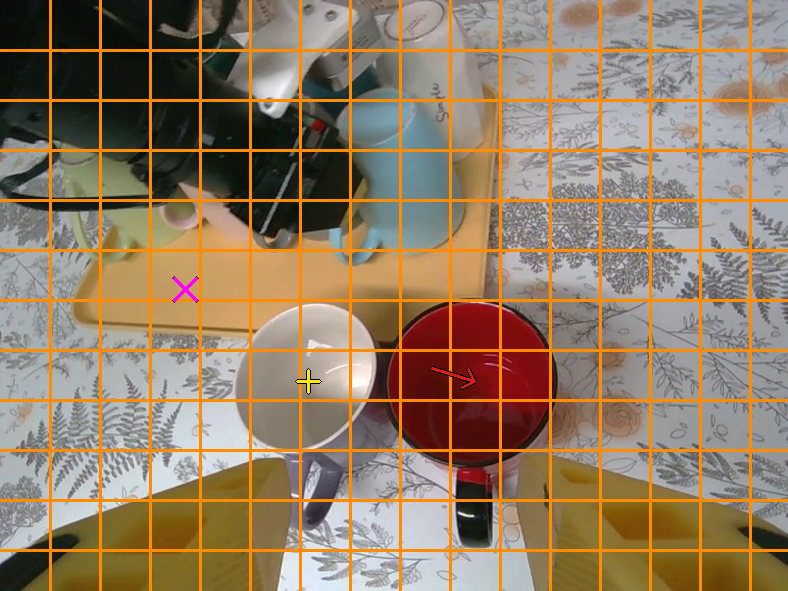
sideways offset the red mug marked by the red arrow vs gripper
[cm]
5.2 centimeters right
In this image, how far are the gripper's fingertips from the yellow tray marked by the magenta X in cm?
39.2 centimeters
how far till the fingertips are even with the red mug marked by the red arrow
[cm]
19.7 centimeters
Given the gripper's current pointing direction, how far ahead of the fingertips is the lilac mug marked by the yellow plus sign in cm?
20.1 centimeters
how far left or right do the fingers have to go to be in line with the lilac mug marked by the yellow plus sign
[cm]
6.0 centimeters left
